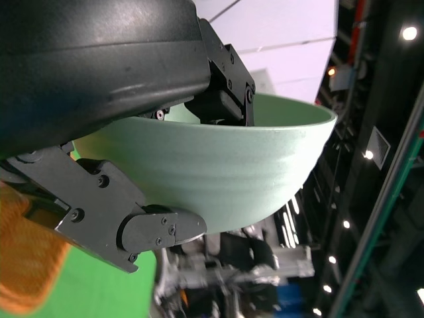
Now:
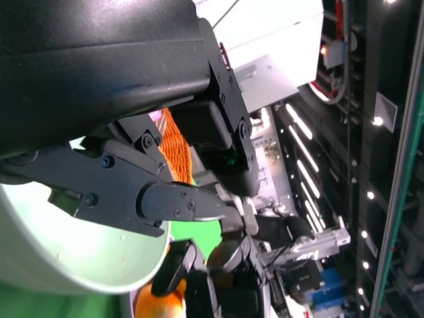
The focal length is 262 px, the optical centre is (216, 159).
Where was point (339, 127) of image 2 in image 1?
[331, 151]
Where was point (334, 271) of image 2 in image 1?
[297, 286]
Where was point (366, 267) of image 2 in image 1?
[328, 291]
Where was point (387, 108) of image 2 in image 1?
[380, 145]
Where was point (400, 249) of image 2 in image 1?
[363, 282]
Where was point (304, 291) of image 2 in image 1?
[258, 314]
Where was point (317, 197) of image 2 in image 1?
[296, 212]
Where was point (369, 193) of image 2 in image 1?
[345, 222]
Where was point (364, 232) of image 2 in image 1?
[332, 258]
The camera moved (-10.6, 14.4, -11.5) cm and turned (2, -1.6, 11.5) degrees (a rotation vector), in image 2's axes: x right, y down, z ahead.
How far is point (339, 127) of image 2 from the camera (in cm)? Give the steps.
In image 1: (331, 151)
Lens distortion: small
Corrected for the turn = (331, 151) rotated by (-2, 1.6, -11.5) degrees = (337, 136)
Parallax in y = 136 − 127 = 9 px, too small to triangulate
Depth by eye ≈ 424.6 cm
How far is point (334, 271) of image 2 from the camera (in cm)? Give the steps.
In image 1: (297, 286)
Lens distortion: small
Corrected for the turn = (297, 286) rotated by (-2, 1.6, -11.5) degrees = (332, 279)
Parallax in y = 279 − 271 = 8 px, too small to triangulate
Depth by eye ≈ 470.9 cm
